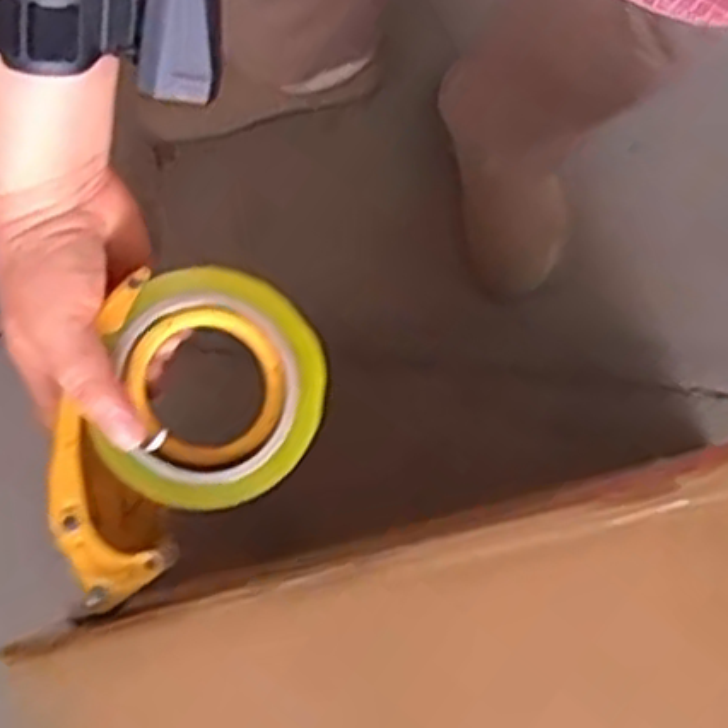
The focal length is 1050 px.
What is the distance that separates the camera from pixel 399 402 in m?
1.07

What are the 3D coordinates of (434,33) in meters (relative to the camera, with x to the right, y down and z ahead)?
(0.066, -0.315, 1.020)

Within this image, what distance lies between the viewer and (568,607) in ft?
1.56

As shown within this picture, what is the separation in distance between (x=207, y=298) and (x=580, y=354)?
70.3 cm

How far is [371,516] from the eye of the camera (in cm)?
104.8

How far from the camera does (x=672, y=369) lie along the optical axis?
43.20 inches

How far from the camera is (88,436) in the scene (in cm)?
45.1

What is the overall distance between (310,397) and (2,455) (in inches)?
23.20

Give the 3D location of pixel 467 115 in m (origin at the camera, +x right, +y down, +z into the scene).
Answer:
(0.092, -0.225, 0.969)

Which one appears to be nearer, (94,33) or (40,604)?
(94,33)

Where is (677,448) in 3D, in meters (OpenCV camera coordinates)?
(0.308, 0.085, 1.062)

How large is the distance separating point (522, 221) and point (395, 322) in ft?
0.52

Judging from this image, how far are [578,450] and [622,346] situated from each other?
0.12 m

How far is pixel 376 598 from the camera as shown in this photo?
1.498 feet

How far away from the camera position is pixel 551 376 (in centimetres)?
109.7

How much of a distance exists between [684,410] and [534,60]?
1.321 feet

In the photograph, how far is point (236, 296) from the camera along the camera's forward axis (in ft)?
1.54

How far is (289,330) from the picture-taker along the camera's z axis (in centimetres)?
47.1

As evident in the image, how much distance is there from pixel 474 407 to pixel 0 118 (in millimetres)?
739
